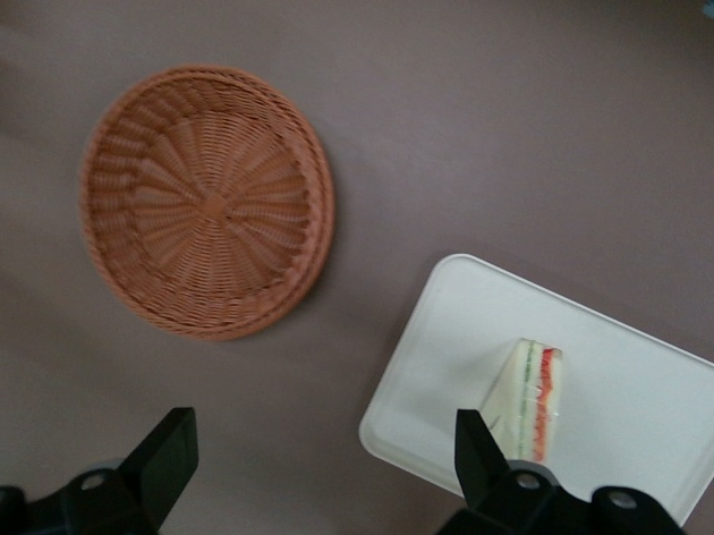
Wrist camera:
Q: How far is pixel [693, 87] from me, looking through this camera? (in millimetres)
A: 445 mm
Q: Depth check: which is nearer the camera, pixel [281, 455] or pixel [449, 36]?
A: Pixel [449, 36]
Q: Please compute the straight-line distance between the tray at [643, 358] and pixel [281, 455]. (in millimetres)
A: 440 mm
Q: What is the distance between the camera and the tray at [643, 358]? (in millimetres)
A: 480 mm
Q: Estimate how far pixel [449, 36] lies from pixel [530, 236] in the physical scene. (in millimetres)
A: 233 mm
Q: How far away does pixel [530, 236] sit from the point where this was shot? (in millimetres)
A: 482 mm
